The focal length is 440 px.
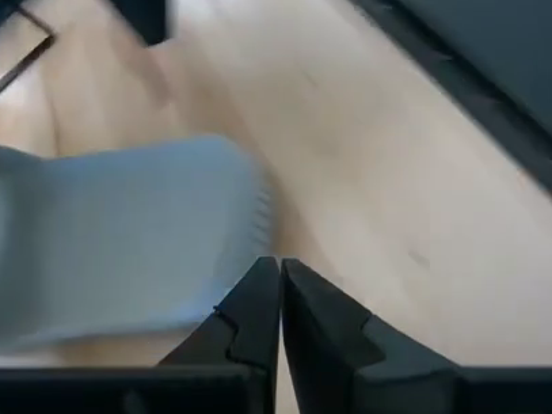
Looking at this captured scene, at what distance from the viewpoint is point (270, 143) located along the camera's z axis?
0.646 ft

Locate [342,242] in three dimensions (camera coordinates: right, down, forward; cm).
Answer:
(2.4, 1.3, 16.7)

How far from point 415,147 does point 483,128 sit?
0.076 ft

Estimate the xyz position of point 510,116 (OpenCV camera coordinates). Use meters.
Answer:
(0.080, -0.031, 0.158)

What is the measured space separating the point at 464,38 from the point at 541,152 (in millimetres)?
55

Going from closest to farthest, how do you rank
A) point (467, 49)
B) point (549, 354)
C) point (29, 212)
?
point (549, 354) < point (467, 49) < point (29, 212)

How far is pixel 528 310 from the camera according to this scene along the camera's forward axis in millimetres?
136

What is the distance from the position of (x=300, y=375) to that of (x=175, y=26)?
0.755ft

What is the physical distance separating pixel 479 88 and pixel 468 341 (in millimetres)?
89

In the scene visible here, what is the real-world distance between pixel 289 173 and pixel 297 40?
7.0 cm

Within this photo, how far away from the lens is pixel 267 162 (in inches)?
7.65

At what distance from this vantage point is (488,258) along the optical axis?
0.475 ft

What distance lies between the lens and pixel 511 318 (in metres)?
0.137

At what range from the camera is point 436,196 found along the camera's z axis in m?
0.159

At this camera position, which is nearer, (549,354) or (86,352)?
(549,354)

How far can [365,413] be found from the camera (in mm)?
54

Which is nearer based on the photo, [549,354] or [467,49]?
[549,354]

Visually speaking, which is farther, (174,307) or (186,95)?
(186,95)

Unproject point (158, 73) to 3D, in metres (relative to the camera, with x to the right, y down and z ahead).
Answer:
(-0.069, -0.077, 0.248)

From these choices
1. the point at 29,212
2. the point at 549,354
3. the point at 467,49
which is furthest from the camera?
the point at 29,212

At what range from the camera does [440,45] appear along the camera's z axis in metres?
0.178

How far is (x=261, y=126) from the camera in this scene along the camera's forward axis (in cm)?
20.2

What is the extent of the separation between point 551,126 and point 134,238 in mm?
170
